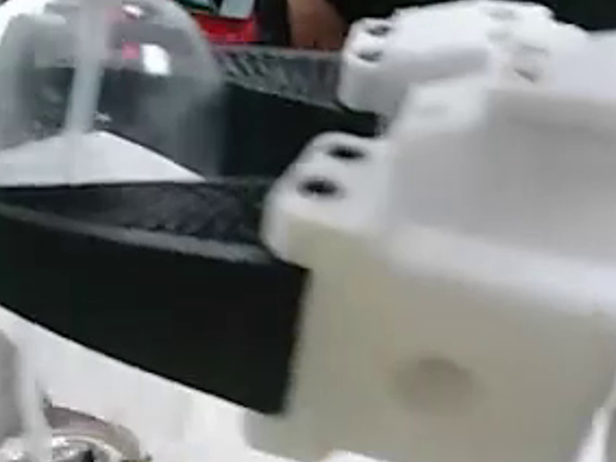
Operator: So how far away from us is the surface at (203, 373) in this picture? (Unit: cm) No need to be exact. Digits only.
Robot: 12
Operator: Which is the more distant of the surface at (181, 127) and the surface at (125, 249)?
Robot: surface at (181, 127)
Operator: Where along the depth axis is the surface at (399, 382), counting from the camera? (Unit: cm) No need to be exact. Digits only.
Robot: 12
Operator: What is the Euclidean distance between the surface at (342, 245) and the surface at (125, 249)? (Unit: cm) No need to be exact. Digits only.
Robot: 3
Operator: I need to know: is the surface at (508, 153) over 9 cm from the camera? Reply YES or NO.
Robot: YES.
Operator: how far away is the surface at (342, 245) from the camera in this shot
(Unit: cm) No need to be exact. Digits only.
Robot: 11
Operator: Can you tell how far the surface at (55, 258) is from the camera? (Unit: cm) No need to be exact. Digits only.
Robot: 12
